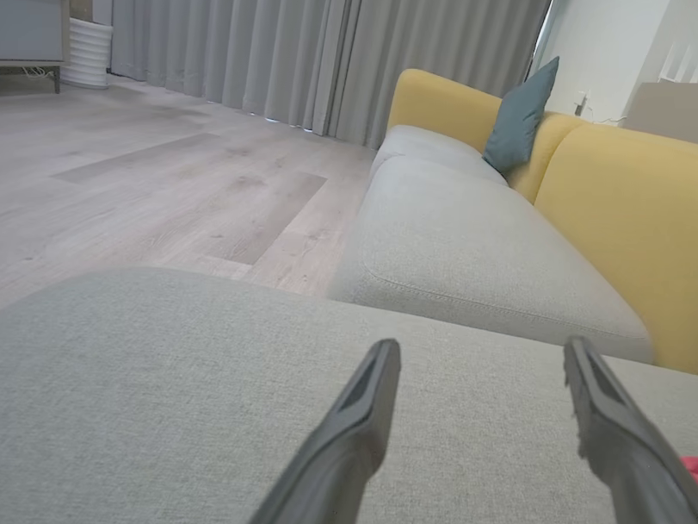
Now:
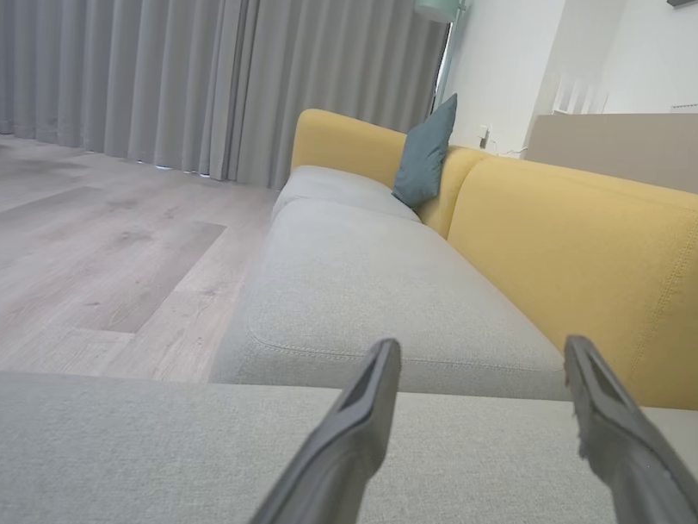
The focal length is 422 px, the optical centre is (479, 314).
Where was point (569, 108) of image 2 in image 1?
[677, 76]
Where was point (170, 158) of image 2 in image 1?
[279, 111]
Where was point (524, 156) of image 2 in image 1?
[623, 124]
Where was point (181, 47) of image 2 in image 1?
[295, 4]
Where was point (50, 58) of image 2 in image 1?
[180, 11]
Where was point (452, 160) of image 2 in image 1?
[546, 126]
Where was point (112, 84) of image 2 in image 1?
[232, 39]
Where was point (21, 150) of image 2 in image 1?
[153, 96]
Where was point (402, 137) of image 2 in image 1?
[497, 101]
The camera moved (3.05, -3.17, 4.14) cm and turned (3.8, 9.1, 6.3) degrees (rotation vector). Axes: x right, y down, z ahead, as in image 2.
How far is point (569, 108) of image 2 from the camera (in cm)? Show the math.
Same point in image 1: (677, 76)
Lens distortion: small
Corrected for the turn = (677, 76) rotated by (-3.8, -9.1, -6.3) degrees = (572, 108)
Shift in x = 572 - 569 = 3 px, too small to triangulate
Estimated depth ≈ 180.5 cm
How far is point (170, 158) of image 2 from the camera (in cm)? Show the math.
Same point in image 1: (279, 111)
Lens distortion: too large to triangulate
Estimated depth ≈ 301.6 cm
